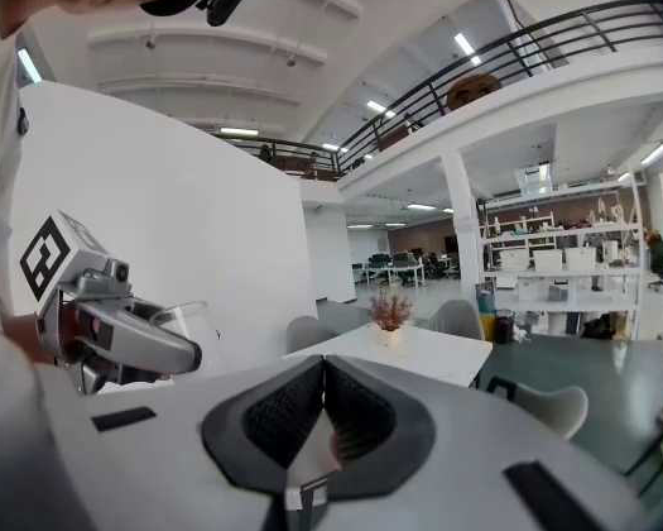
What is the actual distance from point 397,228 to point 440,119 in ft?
15.76

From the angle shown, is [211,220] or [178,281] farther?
[211,220]

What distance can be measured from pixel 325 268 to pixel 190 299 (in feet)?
13.88

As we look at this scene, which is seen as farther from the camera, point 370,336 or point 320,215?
point 320,215

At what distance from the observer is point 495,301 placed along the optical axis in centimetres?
202.6

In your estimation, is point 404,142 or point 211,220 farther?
point 404,142

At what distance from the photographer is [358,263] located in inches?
239.19

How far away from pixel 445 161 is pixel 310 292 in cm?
238.9

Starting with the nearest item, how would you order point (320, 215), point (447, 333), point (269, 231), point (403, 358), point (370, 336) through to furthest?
point (403, 358) → point (370, 336) → point (447, 333) → point (269, 231) → point (320, 215)

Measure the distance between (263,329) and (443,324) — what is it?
1.38 metres

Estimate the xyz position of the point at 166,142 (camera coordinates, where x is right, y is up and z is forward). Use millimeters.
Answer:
(-1277, 970, 1029)

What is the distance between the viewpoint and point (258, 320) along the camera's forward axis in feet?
4.80

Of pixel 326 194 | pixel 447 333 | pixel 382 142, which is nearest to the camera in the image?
pixel 447 333

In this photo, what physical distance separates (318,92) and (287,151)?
2.62 meters

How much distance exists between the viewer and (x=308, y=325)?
4.303ft

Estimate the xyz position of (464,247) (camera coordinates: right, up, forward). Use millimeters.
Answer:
(1675, 229, 2156)

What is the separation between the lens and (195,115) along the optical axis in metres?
4.25

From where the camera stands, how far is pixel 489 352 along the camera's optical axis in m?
0.61

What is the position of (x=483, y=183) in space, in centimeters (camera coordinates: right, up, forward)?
(365.2, 193.8, 373.2)

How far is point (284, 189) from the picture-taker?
1.80m

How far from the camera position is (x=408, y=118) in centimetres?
268.5

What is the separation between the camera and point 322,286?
17.103ft

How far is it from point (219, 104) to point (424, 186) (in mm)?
6326
